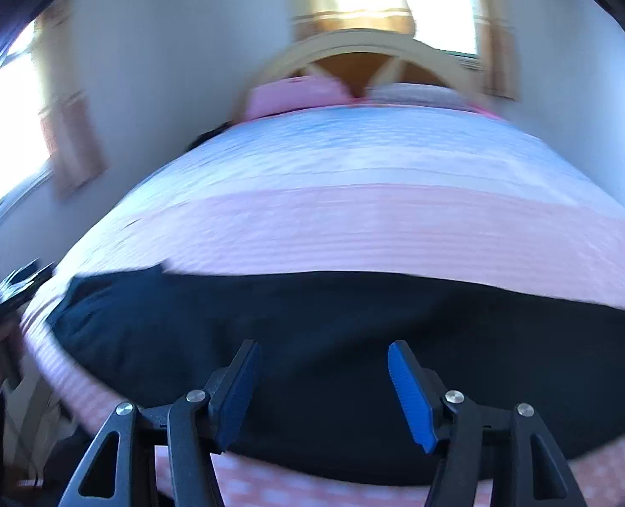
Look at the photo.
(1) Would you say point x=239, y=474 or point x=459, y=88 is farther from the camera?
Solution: point x=459, y=88
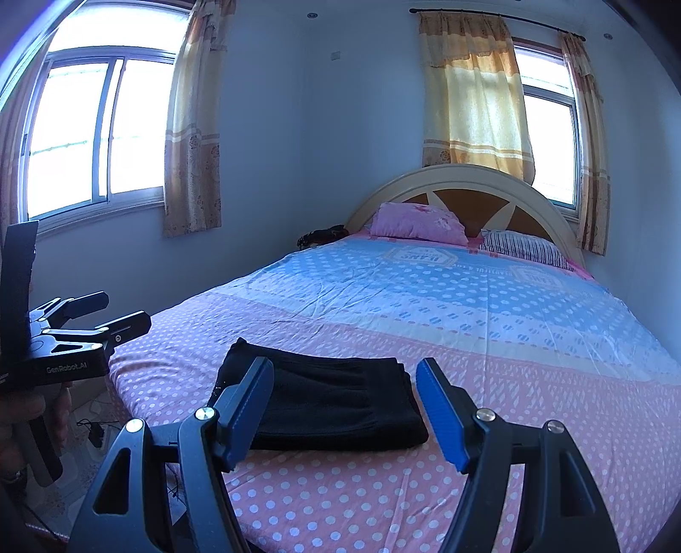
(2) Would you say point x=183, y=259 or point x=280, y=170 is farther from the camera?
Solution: point x=280, y=170
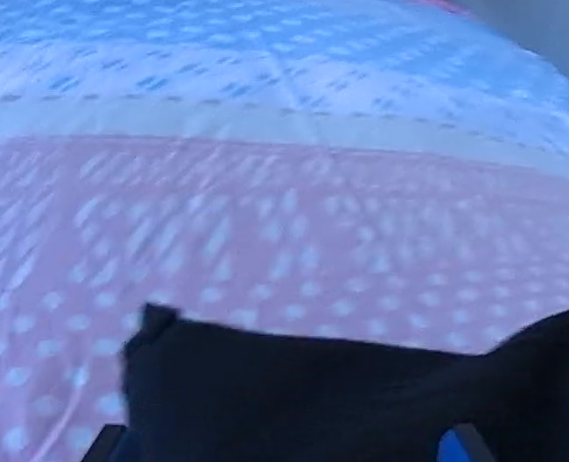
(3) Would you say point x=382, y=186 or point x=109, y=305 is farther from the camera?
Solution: point x=382, y=186
